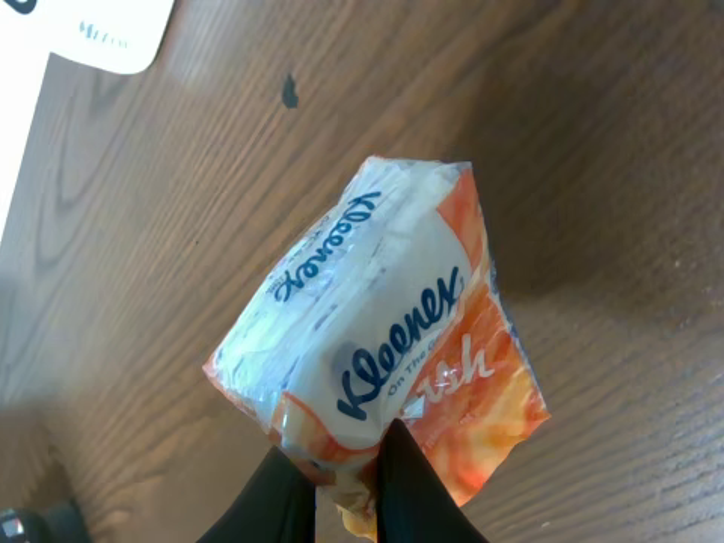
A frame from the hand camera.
[INFO] range to the spot at pixel (183, 285): 30 cm
[INFO] the spot at pixel (82, 460) camera depth: 43 cm
[INFO] the spot at pixel (128, 323) vs the spot at pixel (201, 79) nearer: the spot at pixel (201, 79)
[INFO] camera-nearest of the spot at pixel (92, 42) and the spot at pixel (598, 21): the spot at pixel (598, 21)
[INFO] depth of the spot at pixel (119, 61): 29 cm
